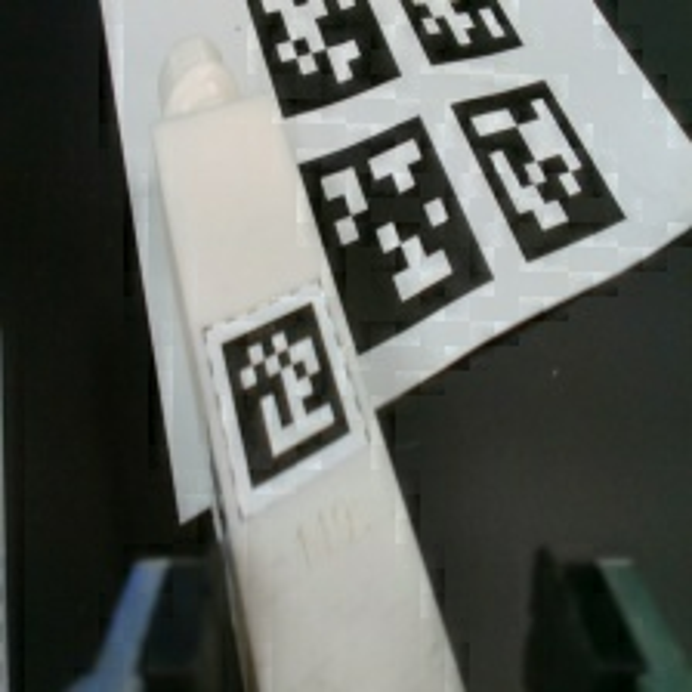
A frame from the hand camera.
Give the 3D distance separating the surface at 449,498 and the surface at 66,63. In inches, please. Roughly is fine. The distance separating the surface at 449,498 and the surface at 66,63 is roughly 6 in.
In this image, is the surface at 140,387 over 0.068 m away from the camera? Yes.
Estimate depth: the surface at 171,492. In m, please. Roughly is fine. The surface at 171,492 has a depth from the camera of 0.12 m.
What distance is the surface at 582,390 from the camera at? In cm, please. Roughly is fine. The surface at 582,390 has a depth from the camera of 14 cm.
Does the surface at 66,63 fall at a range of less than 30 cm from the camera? Yes.
